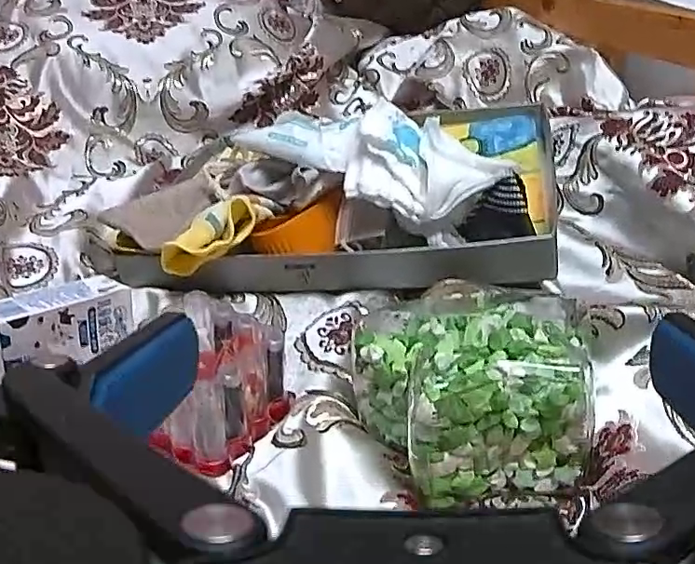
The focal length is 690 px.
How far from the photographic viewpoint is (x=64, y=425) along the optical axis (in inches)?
3.10

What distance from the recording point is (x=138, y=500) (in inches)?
2.61

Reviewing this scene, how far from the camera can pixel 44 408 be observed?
83 mm

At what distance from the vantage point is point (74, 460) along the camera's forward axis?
74 mm

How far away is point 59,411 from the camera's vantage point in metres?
0.082

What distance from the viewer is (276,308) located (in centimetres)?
51.4

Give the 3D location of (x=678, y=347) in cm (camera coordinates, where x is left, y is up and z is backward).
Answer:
(-5.7, -1.3, -11.2)

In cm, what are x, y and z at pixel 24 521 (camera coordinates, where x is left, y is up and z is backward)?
(3.2, -2.4, -5.9)

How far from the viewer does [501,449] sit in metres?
0.319

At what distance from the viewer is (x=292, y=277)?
506mm

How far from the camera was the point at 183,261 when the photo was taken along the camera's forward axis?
20.81 inches

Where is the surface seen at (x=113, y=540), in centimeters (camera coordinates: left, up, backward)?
(2.2, -2.4, -5.8)
